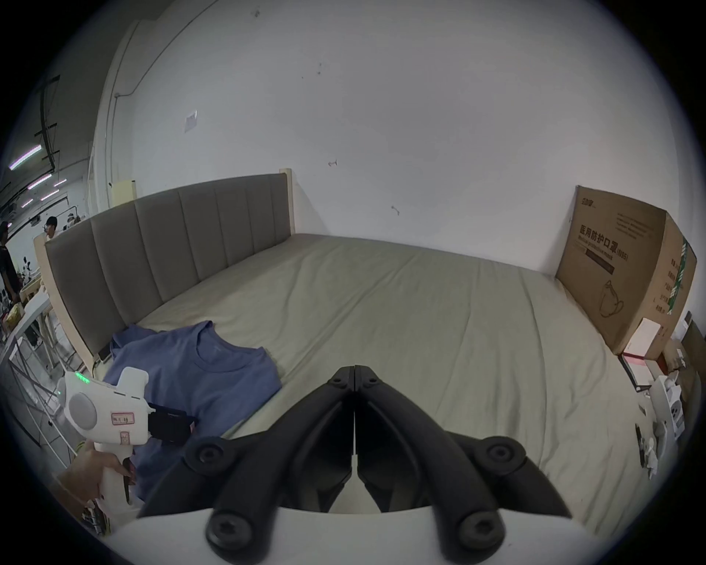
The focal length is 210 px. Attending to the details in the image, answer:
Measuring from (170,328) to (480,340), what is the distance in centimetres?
77.9

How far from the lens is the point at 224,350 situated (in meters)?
0.37

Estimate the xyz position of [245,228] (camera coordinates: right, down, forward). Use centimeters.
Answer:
(-46.9, -23.5, 81.3)

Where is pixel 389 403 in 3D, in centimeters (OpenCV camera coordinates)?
(1.4, 4.7, 7.2)

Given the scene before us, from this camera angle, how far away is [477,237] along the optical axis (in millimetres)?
870

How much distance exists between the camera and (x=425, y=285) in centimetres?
63.9

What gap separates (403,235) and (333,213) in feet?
1.28

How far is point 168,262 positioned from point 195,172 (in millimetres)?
1381

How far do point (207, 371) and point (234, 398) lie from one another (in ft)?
0.31

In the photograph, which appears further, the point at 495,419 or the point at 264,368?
the point at 264,368

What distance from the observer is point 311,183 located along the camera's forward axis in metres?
1.04

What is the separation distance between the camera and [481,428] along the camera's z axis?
9.23 inches

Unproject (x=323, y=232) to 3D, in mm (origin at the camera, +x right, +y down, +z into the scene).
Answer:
(-169, -287, 1152)

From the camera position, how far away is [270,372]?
339mm

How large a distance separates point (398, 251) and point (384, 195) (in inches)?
11.45

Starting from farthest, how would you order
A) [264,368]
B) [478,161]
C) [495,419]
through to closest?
[478,161] → [264,368] → [495,419]

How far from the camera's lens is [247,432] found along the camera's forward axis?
9.11 inches

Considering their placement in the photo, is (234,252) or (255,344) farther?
(234,252)

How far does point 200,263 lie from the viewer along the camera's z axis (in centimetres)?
63.5

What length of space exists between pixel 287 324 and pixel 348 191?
0.78 metres

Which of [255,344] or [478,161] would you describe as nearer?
[255,344]

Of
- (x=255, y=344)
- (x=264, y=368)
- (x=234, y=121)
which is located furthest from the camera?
(x=234, y=121)

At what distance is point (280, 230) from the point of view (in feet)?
3.43
